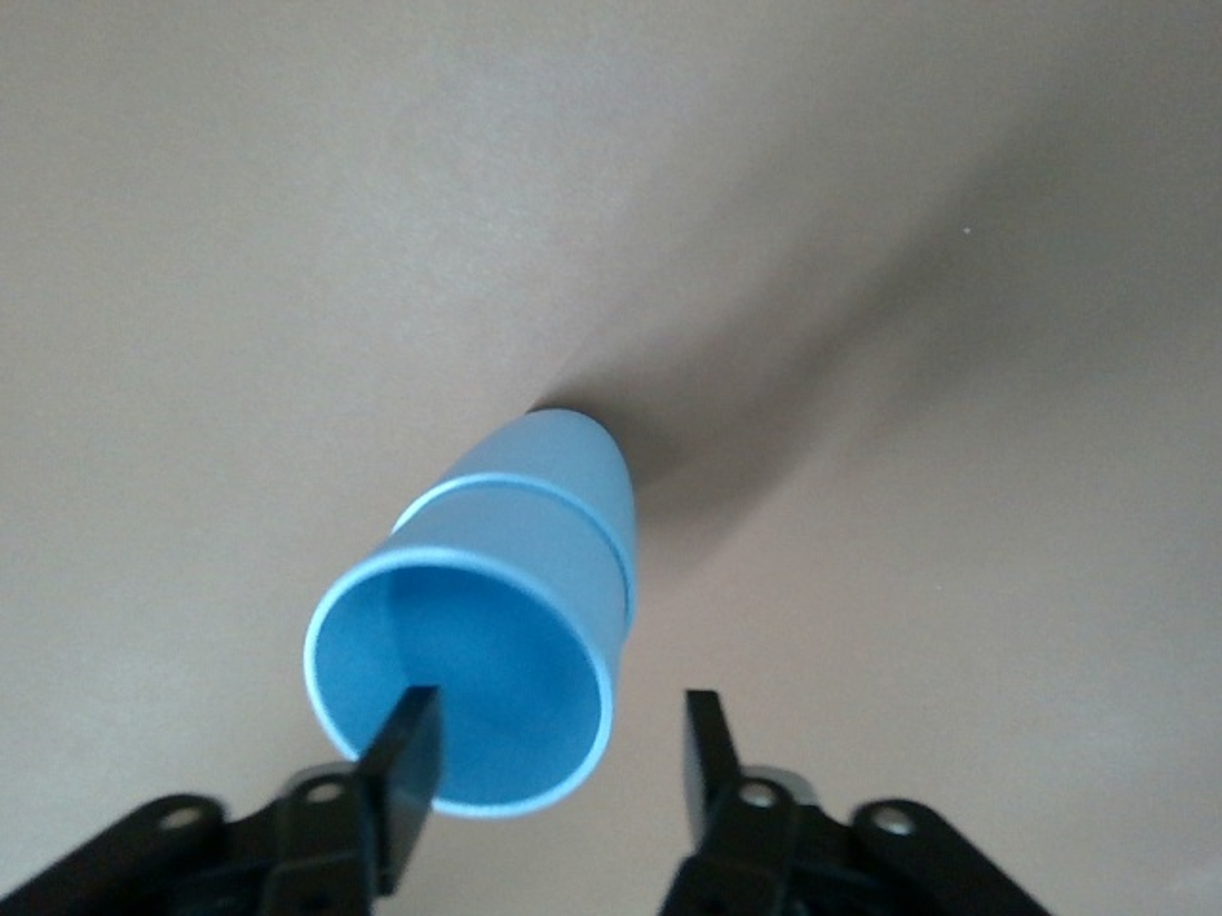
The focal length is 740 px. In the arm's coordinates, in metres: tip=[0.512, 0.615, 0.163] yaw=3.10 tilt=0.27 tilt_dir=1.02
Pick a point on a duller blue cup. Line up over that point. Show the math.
Duller blue cup: pixel (493, 596)
Spot straight below the gripper: (630, 491)
Gap right in the image: about -0.035 m
Gap up in the image: about -0.005 m
Image right, in the arm's axes = (cos(yaw), sin(yaw)) = (cos(3.10), sin(3.10)) = (-0.999, 0.042)
Image up, in the arm's axes = (-sin(yaw), cos(yaw)) = (-0.042, -0.999)
Move = gap right * image right + gap up * image up = -0.035 * (-0.999, 0.042) + (-0.005) * (-0.042, -0.999) = (0.035, 0.004) m
Target = tip + move = (0.512, 0.615) + (0.035, 0.004) = (0.547, 0.619) m
Length of the move = sqrt(0.035^2 + 0.004^2) = 0.035 m
Lined up before moving (within 0.02 m)? 0.035 >= 0.02, so no
